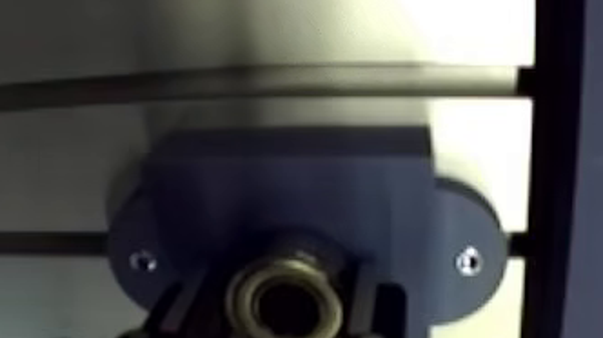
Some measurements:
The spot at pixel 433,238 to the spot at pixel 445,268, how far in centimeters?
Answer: 2.1
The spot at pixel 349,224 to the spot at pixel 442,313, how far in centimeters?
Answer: 4.6
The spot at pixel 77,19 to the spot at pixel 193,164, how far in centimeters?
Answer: 5.9
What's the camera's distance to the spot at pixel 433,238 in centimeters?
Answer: 17.5
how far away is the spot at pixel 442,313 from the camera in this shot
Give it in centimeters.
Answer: 19.7
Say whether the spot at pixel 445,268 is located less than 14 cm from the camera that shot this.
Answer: No
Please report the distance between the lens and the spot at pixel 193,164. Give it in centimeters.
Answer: 17.5
